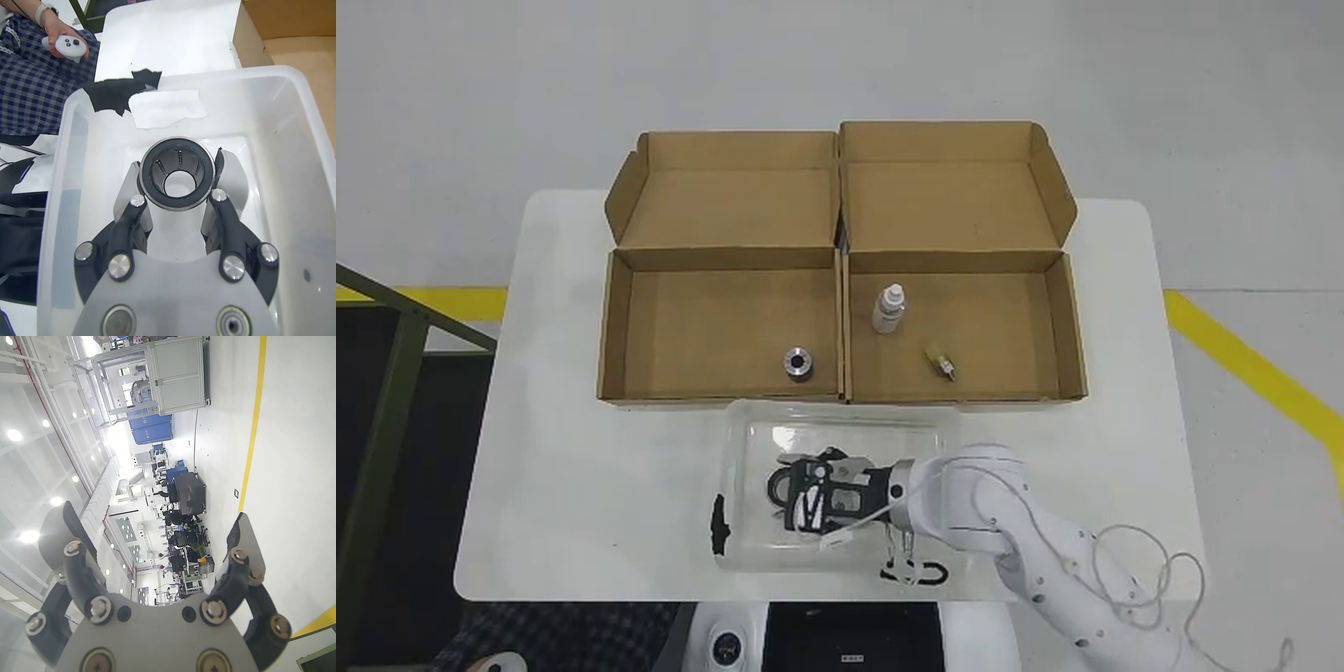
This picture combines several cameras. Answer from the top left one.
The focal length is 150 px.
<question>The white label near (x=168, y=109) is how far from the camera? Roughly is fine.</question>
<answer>148 millimeters or so.</answer>
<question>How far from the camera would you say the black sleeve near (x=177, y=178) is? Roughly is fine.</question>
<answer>Looks like 197 millimeters.</answer>
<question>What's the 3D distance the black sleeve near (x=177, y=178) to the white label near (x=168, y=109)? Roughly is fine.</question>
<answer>Roughly 88 millimeters.</answer>
